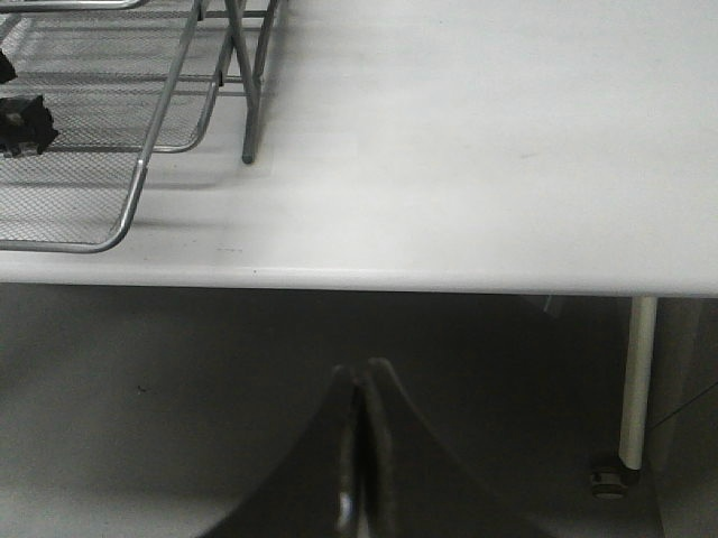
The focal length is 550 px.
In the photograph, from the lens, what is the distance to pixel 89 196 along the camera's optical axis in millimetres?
481

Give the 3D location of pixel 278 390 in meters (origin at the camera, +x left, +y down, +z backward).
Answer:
(0.161, 0.281, -1.157)

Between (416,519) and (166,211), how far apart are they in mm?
444

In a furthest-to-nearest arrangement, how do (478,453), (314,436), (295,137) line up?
(478,453) → (295,137) → (314,436)

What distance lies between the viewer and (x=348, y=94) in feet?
1.75

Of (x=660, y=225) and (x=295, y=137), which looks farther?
(x=295, y=137)

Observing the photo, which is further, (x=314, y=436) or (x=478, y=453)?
(x=478, y=453)

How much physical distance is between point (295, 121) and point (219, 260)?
0.525 feet

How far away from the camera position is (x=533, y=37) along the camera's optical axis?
1.859ft

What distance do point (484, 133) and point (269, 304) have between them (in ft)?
2.54

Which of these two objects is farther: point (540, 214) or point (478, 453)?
point (478, 453)

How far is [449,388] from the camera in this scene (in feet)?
3.70

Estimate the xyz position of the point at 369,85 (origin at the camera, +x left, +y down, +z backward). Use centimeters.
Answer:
(-1.4, -16.6, -54.0)

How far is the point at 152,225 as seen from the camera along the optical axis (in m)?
0.46

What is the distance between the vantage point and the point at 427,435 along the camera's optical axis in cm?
8.4

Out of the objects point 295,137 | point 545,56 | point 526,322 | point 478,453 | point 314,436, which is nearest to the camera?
point 314,436

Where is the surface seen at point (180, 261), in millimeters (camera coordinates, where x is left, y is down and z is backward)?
(140, 4, -441)

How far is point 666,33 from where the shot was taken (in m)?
0.56

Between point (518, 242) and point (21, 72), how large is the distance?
0.51m

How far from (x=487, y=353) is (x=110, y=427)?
2.608 feet

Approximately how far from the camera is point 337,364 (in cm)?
117.2

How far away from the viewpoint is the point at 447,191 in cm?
46.6

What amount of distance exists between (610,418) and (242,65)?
0.95 m
